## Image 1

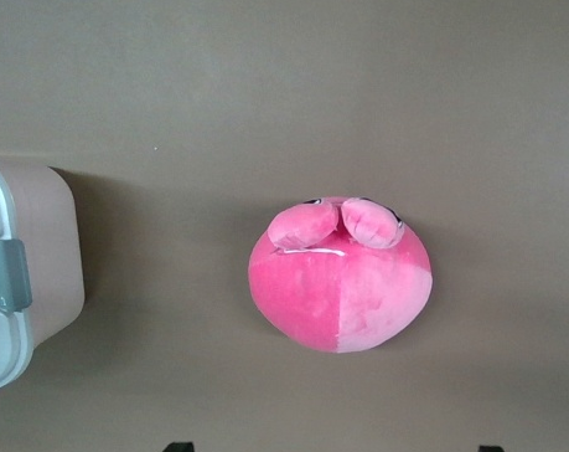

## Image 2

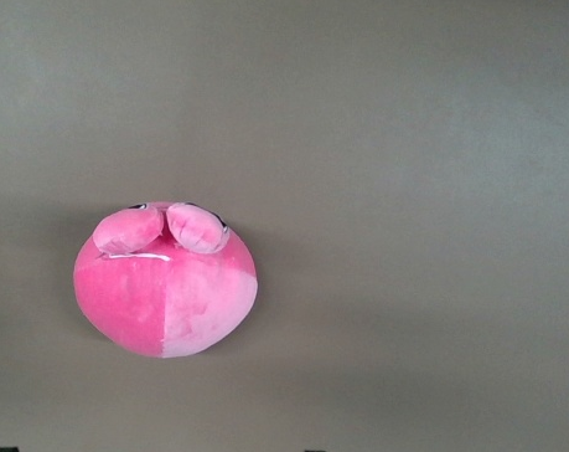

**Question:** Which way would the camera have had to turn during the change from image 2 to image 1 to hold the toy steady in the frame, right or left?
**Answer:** right

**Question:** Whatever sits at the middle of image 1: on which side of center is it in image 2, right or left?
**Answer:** left

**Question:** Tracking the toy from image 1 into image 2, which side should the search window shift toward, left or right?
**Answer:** left

